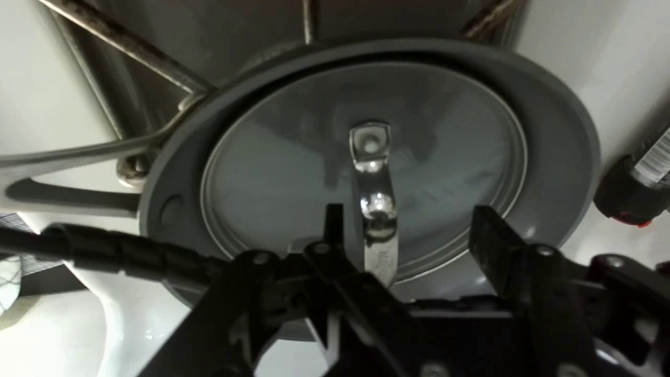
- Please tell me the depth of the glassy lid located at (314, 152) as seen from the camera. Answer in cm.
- 16.1 cm
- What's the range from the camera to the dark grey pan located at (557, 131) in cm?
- 15.2 cm
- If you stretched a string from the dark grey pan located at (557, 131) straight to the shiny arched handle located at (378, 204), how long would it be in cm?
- 7.8 cm
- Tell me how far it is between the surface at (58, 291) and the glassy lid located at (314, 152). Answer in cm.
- 59.1 cm
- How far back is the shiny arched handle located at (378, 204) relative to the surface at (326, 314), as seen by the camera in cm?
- 4.0 cm
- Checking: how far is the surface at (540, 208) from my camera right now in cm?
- 19.0 cm
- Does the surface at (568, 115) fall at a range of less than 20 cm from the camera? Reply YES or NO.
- YES
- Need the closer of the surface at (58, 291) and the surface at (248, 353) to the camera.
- The surface at (248, 353)
